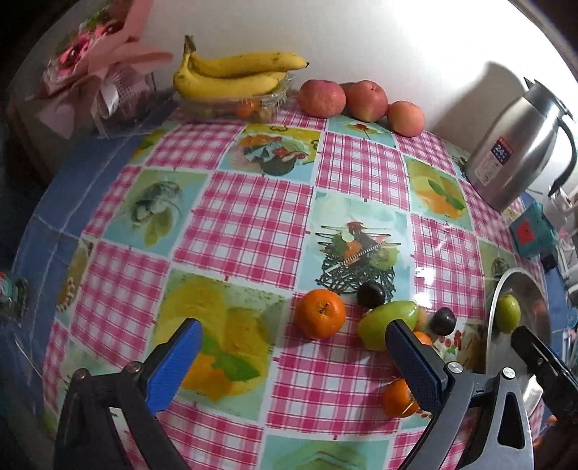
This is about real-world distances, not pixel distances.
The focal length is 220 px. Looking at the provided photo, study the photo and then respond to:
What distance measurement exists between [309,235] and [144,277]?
177 millimetres

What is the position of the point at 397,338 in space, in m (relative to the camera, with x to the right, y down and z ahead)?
(0.051, 0.041, 0.094)

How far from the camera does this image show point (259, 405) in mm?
153

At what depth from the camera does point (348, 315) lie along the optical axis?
19.2cm

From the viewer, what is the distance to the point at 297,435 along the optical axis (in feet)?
0.47

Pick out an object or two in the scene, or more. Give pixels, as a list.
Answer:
- steel thermos (516, 141)
- pink bouquet (93, 69)
- green mango (385, 320)

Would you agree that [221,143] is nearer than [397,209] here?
No

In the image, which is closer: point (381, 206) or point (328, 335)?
point (328, 335)

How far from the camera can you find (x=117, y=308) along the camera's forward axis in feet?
0.57

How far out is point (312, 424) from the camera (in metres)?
0.15

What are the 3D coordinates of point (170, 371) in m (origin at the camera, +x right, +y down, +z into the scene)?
(-0.050, 0.047, 0.071)

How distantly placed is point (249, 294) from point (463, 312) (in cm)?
24.1

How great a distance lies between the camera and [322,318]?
0.16m

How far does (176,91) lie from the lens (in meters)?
0.25

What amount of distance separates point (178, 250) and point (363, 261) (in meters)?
0.19

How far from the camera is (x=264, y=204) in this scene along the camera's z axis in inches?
9.27

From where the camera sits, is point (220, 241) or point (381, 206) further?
point (381, 206)

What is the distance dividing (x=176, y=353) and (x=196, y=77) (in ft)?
1.24
